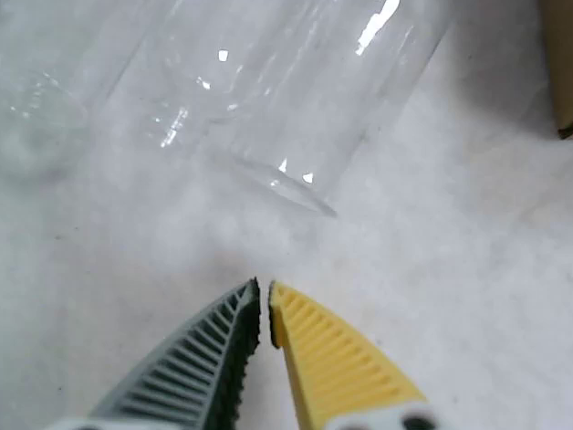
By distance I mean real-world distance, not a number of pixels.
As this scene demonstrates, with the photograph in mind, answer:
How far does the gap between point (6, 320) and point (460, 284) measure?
0.164 meters

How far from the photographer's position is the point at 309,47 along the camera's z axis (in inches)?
6.49

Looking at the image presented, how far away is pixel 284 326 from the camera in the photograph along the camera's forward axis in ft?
0.352

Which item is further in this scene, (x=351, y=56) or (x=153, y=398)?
(x=351, y=56)

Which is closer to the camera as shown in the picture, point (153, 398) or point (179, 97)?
point (153, 398)

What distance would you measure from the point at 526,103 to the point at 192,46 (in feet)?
0.430

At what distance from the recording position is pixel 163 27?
173 millimetres

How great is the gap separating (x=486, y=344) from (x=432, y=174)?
6.0 cm

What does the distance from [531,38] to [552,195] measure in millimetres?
62

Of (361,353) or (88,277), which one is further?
(88,277)

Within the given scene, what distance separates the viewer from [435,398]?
13.4 cm

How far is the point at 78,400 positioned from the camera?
145mm

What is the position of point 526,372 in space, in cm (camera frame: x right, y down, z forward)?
(7.8, 5.1, 13.4)

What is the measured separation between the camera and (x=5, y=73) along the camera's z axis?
17.5cm

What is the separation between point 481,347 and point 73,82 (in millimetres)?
184

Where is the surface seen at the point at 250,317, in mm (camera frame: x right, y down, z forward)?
(-10, 28, 112)

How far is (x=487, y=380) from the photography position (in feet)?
0.440

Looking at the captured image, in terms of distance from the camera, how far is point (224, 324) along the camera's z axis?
10.5cm

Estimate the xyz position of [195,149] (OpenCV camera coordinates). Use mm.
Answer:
(-35, -25, 159)

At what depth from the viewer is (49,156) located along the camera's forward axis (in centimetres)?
16.4

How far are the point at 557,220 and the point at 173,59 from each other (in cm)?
15.6
